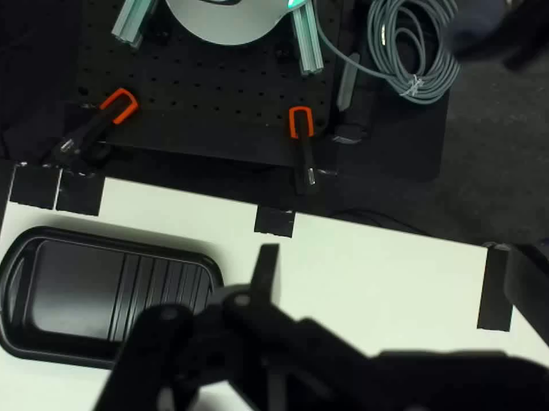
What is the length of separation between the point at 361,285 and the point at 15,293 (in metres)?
0.418

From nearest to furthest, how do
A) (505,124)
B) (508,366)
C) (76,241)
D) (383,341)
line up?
(508,366), (76,241), (383,341), (505,124)

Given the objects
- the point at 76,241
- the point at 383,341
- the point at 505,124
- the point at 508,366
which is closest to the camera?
the point at 508,366

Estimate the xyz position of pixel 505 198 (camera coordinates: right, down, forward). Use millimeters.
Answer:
(797, -23, 1390)

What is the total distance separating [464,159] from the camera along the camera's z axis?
138.0 cm

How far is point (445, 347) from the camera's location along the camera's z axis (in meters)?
0.561

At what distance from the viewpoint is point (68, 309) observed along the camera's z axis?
0.535m

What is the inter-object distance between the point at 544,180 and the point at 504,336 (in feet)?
3.517

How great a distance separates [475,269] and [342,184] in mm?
817

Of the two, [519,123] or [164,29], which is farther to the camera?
[519,123]

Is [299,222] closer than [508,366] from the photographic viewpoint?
No

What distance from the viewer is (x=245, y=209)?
0.546 meters

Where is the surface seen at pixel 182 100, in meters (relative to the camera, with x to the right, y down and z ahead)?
(-0.112, -0.129, 0.528)

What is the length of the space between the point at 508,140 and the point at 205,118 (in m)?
1.242

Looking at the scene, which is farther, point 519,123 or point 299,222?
point 519,123

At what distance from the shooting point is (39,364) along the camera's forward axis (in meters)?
0.535

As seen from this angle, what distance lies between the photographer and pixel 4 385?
21.04 inches

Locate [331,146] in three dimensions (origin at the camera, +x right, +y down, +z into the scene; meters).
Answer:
(0.074, -0.076, 0.537)

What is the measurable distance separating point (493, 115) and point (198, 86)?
47.57 inches

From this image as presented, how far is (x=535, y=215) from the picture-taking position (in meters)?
1.398

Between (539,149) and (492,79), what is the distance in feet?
0.979

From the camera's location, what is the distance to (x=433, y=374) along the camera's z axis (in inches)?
3.41

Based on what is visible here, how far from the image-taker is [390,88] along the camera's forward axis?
1.762 feet
